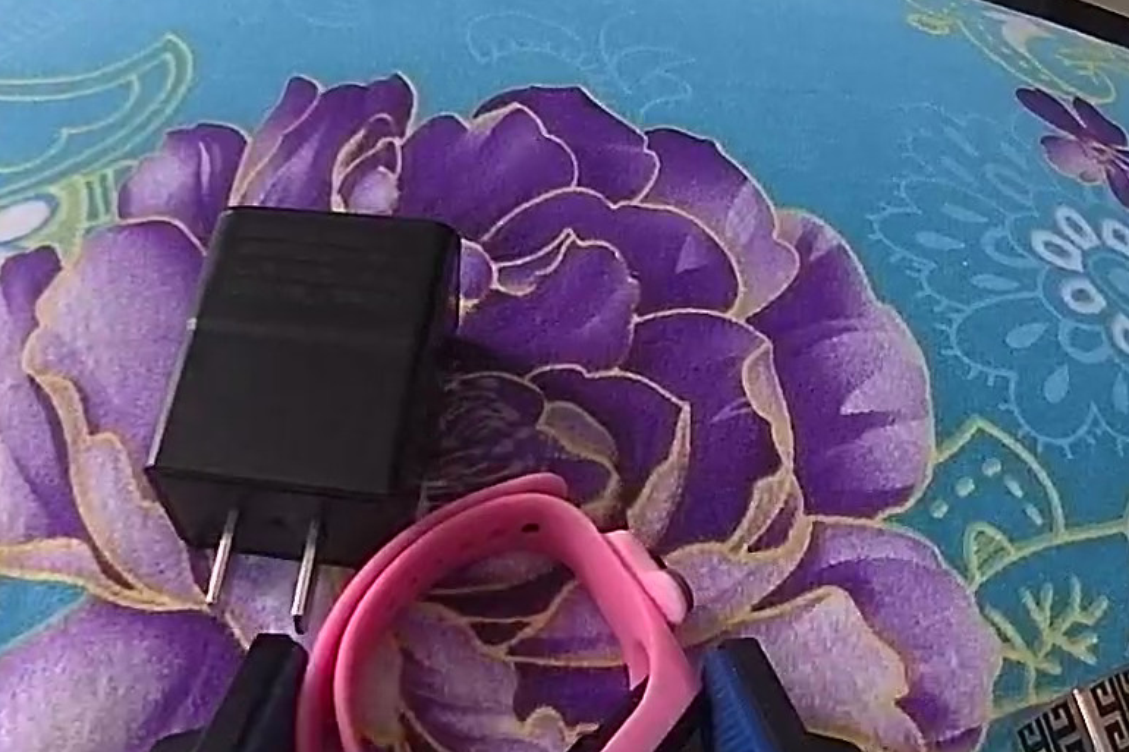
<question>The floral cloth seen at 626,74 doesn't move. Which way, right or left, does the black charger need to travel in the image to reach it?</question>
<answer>right</answer>
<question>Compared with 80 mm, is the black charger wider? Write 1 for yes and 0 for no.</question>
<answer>0</answer>
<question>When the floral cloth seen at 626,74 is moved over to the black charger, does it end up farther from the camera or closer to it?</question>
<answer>closer</answer>
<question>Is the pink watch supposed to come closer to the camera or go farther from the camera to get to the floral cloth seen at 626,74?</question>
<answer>farther</answer>
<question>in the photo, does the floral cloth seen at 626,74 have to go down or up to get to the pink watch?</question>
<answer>down</answer>
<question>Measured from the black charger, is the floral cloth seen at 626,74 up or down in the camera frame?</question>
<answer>up</answer>
